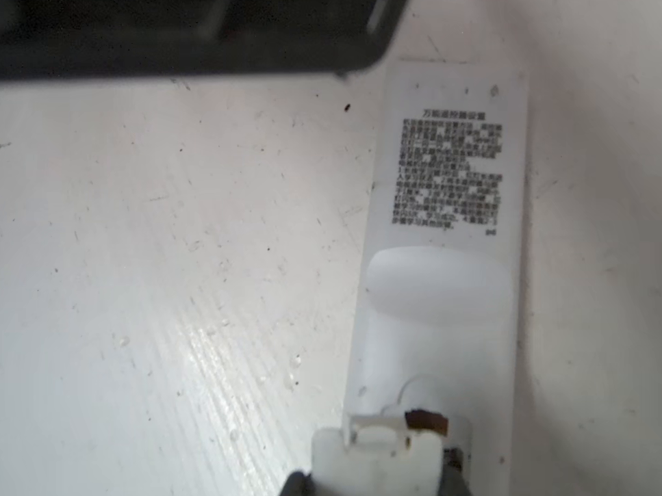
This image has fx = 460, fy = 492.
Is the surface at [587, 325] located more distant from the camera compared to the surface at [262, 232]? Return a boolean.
False
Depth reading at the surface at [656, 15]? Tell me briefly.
That's 15.5 cm.
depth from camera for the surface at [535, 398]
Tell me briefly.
I'd say 13.9 cm.
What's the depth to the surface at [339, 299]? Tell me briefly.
The surface at [339, 299] sits about 15.7 cm away.
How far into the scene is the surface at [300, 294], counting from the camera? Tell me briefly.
Estimated at 15.9 cm.
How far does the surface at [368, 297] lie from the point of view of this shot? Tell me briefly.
The camera is 14.3 cm from the surface at [368, 297].
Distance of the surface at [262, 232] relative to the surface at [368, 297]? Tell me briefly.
About 4.7 cm apart.
